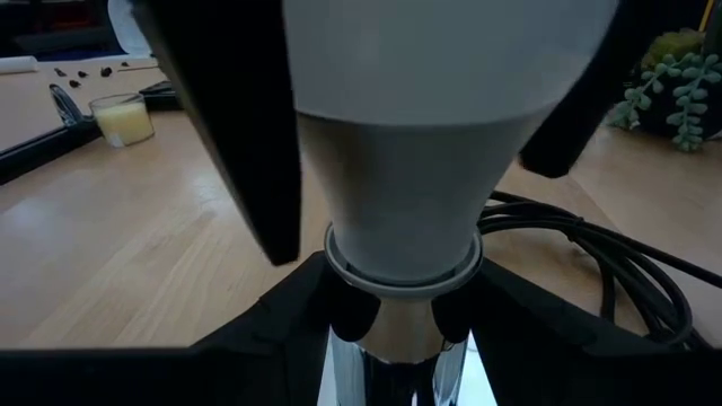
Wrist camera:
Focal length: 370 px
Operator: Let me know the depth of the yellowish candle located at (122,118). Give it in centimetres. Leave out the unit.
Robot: 35.6
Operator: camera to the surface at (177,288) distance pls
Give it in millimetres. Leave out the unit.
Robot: 198
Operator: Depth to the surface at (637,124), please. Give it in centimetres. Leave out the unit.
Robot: 35.0
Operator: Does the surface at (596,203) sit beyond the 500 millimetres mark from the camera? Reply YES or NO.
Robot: NO
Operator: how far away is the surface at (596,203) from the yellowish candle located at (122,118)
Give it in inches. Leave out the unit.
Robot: 16.6
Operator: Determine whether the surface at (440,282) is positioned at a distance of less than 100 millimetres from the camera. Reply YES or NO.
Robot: YES
